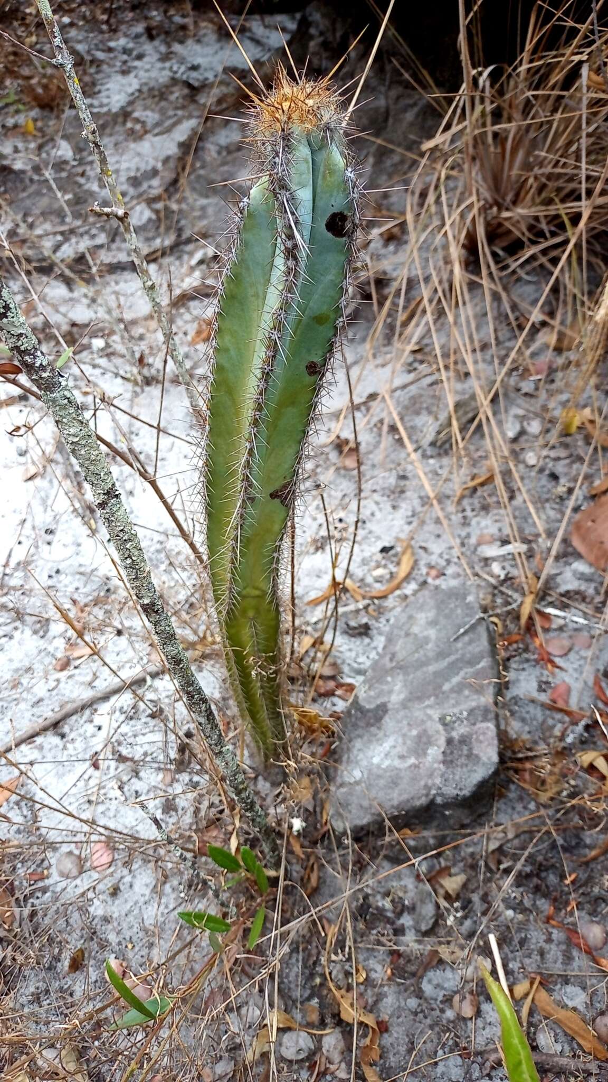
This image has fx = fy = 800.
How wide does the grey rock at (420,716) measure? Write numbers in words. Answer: three inches
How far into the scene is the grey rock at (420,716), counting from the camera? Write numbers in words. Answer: seventeen inches
